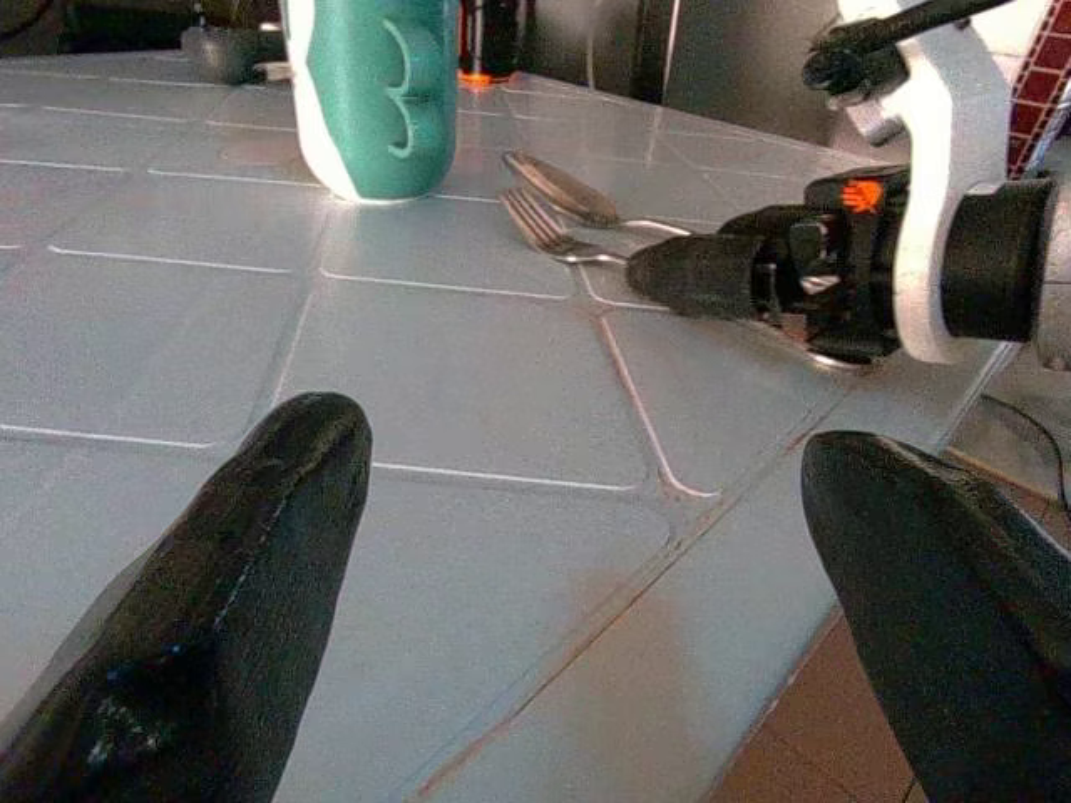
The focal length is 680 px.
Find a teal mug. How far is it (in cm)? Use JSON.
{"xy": [374, 62], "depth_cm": 28.0}
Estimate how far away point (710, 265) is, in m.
0.228
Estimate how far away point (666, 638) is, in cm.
13.0
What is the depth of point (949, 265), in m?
0.180
